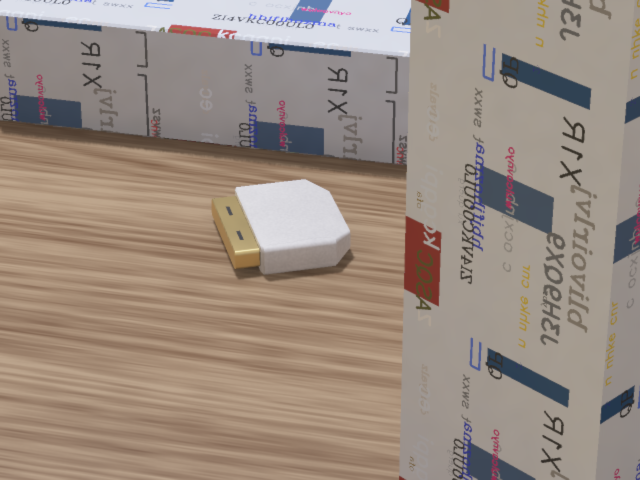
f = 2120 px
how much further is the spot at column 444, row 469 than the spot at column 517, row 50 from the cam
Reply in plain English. The spot at column 444, row 469 is farther from the camera than the spot at column 517, row 50 by 6.6cm.
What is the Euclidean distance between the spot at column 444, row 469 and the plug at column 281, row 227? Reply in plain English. The estimated distance from the plug at column 281, row 227 to the spot at column 444, row 469 is 14.4cm.
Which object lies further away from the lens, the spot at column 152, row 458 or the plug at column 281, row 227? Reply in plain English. Of the spot at column 152, row 458 and the plug at column 281, row 227, the more remote from the camera is the plug at column 281, row 227.
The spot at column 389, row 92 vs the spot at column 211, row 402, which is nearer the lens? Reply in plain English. Of the spot at column 389, row 92 and the spot at column 211, row 402, the camera is closer to the spot at column 211, row 402.
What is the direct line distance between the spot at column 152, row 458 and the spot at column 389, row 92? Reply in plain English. distance from the spot at column 152, row 458 to the spot at column 389, row 92 is roughly 17.4cm
